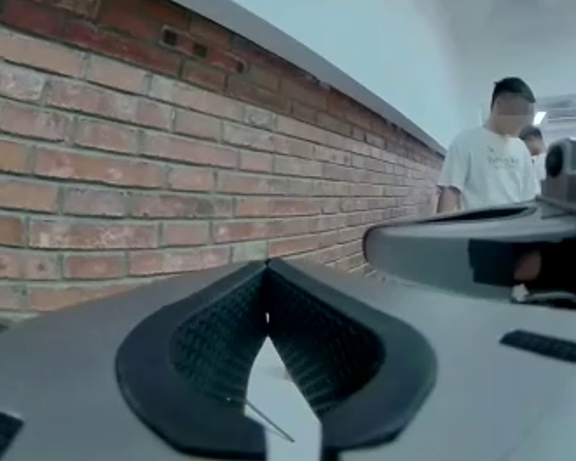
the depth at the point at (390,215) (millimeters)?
Roughly 1386 millimeters
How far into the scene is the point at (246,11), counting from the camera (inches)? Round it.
Roughly 15 inches
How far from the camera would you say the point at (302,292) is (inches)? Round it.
Roughly 4 inches
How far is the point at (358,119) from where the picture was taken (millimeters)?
Roughly 1003 millimeters
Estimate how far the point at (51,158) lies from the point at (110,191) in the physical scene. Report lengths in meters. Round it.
Roughly 0.12 meters
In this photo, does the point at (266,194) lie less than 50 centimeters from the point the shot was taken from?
Nope
